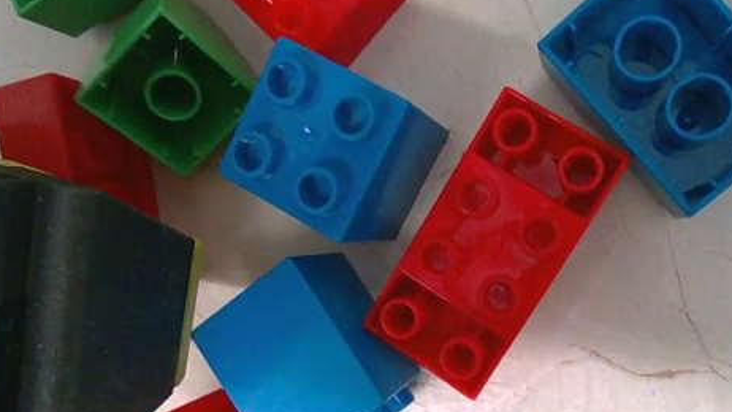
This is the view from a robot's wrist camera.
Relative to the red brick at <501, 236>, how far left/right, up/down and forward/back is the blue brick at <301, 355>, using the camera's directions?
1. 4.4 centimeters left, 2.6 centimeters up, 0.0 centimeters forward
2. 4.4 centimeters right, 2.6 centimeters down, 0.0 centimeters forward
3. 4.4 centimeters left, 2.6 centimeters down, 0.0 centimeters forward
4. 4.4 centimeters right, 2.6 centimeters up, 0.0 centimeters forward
3
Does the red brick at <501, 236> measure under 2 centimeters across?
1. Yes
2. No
2
